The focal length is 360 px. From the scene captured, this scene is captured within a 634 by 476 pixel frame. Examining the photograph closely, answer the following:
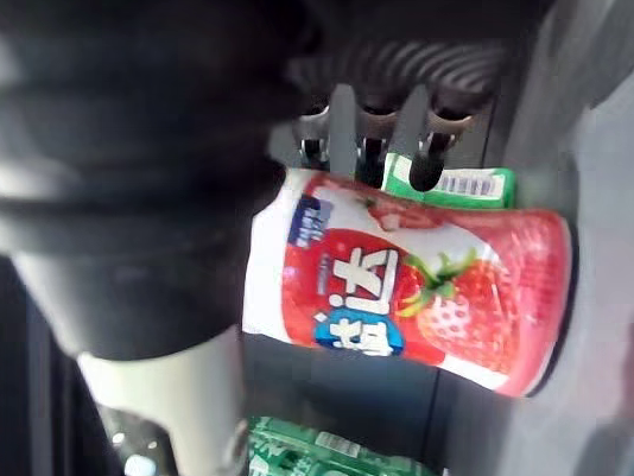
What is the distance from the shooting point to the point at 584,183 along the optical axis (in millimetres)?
106

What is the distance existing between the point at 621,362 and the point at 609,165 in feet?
0.17

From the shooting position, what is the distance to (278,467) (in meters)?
0.22

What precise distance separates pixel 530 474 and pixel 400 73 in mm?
115

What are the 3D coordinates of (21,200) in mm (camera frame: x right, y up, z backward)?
(-38, 5, -47)

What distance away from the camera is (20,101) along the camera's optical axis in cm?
4.0

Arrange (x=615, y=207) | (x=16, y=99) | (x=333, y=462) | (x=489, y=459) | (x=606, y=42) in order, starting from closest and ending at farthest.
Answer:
(x=16, y=99) → (x=615, y=207) → (x=606, y=42) → (x=489, y=459) → (x=333, y=462)

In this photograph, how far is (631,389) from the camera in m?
0.06

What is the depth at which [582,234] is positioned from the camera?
0.10 meters

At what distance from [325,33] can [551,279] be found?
8.3cm

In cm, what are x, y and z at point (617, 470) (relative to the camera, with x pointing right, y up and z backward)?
(5.6, -4.3, -6.3)

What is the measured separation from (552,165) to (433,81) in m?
0.10

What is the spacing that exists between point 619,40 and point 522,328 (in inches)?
3.28

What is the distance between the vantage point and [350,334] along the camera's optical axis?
0.369 ft

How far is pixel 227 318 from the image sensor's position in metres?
0.07

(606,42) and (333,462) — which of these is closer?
(606,42)

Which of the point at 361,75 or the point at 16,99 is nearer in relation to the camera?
the point at 16,99

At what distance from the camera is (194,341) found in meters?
0.06

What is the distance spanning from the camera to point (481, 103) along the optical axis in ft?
0.28

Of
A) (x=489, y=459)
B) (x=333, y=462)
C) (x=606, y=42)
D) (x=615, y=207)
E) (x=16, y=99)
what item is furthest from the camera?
(x=333, y=462)

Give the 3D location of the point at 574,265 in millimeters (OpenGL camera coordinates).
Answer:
(71, -8, -98)

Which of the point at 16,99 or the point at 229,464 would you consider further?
the point at 229,464
